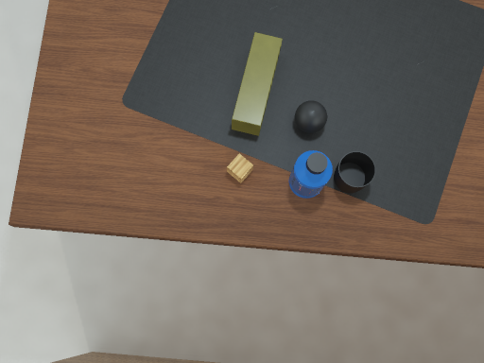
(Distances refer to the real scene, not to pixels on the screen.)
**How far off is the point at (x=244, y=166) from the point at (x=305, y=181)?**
11cm

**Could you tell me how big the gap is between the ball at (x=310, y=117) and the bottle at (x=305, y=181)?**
5cm

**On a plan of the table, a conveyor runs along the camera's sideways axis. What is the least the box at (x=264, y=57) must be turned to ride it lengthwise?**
76°

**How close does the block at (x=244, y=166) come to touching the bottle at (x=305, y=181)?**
6cm

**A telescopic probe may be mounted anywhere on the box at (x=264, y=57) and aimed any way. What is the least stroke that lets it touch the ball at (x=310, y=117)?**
5cm

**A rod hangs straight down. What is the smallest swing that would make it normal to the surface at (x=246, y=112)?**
0°

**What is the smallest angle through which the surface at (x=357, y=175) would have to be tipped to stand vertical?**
89°

